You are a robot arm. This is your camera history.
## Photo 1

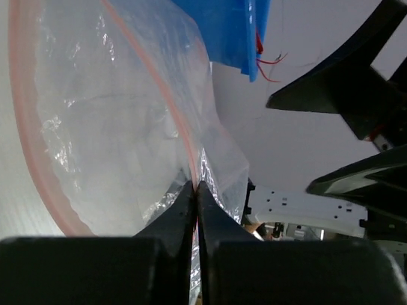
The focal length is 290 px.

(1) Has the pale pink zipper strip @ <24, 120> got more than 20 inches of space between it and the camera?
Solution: no
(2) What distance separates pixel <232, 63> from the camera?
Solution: around 17.8 inches
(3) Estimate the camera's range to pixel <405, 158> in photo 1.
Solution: around 6.8 inches
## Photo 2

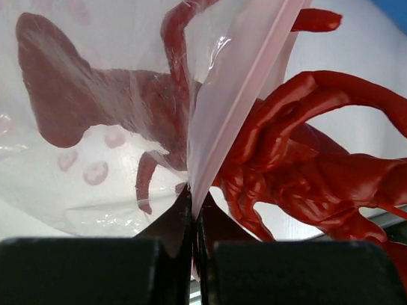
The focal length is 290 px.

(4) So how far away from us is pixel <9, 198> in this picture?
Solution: around 12.9 inches
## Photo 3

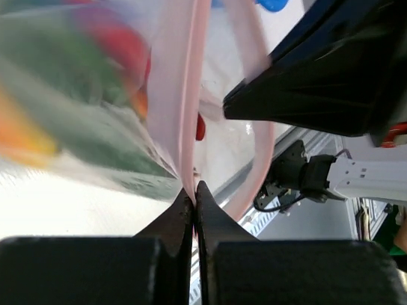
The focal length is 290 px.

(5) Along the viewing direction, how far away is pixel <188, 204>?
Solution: around 4.4 inches
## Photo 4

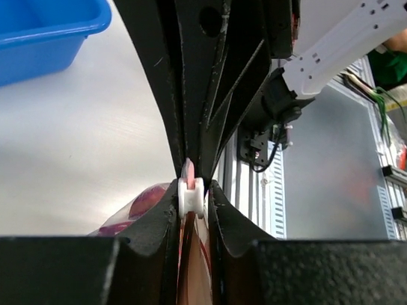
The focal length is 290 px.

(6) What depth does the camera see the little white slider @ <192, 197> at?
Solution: around 5.0 inches
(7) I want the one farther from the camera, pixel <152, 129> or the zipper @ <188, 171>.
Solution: pixel <152, 129>
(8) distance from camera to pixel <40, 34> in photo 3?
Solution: around 12.9 inches
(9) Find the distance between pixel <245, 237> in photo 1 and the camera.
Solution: around 3.2 inches
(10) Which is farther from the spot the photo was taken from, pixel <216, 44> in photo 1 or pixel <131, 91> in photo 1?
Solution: pixel <216, 44> in photo 1
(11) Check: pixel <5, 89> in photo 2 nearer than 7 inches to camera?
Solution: no
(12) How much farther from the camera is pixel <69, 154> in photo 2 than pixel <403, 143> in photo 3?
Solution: 6.6 inches
